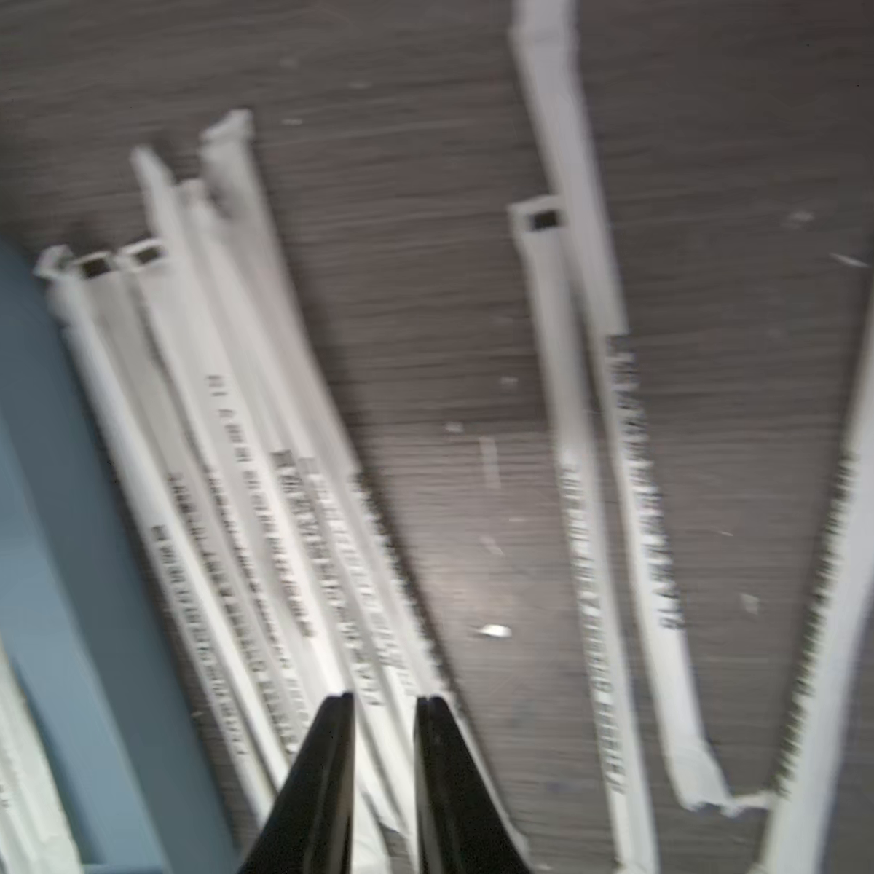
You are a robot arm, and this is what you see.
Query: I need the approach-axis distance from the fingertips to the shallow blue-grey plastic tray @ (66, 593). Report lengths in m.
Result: 0.045
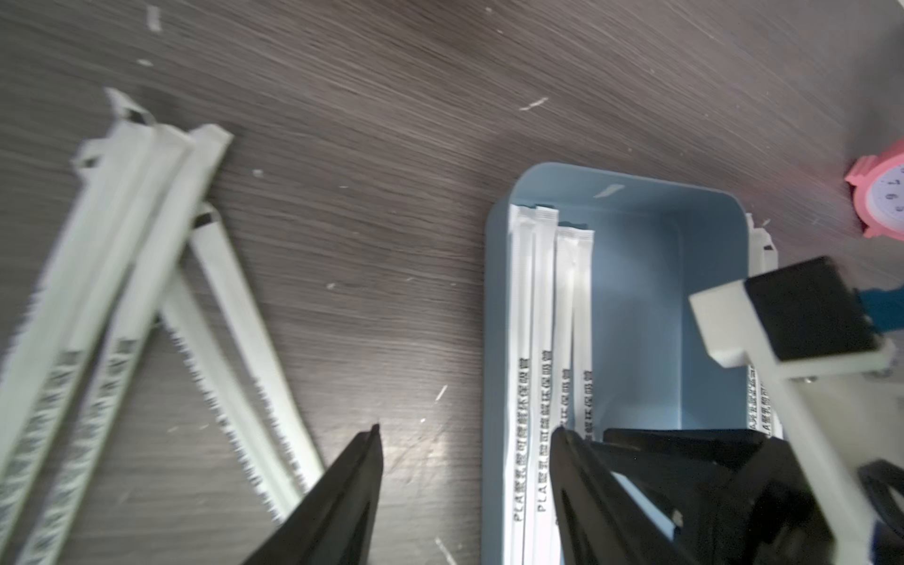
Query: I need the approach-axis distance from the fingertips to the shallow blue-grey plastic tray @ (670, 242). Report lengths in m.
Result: 0.161
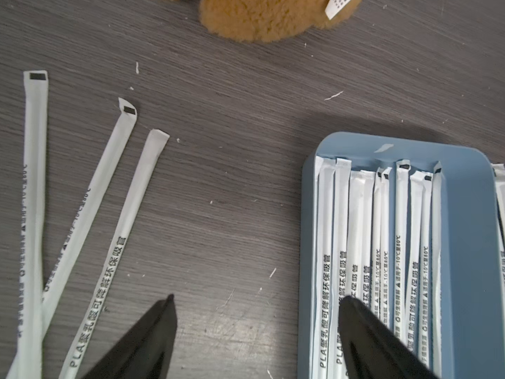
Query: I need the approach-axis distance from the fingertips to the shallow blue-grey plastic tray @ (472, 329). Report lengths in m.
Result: 0.078
